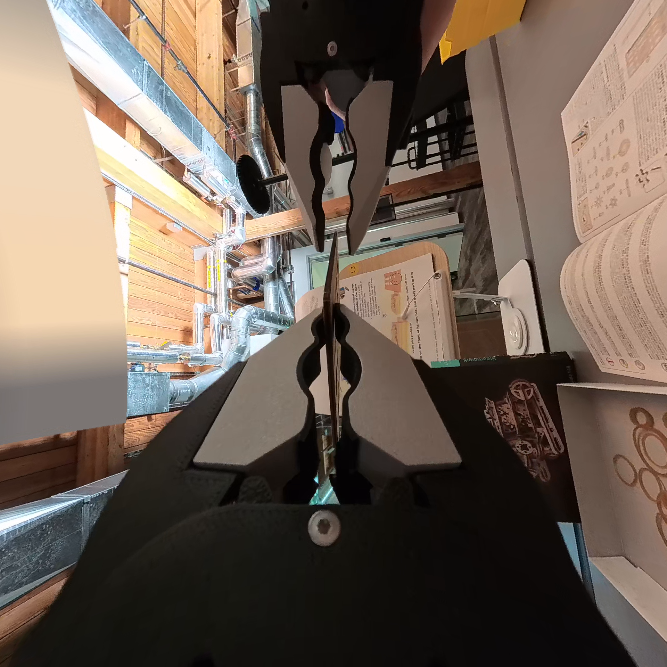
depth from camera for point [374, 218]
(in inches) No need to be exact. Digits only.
102
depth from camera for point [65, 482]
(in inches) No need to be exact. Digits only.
81
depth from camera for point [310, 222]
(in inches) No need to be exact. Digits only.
8
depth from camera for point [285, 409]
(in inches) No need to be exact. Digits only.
3
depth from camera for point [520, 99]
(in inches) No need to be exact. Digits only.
16
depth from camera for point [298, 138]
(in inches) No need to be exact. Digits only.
7
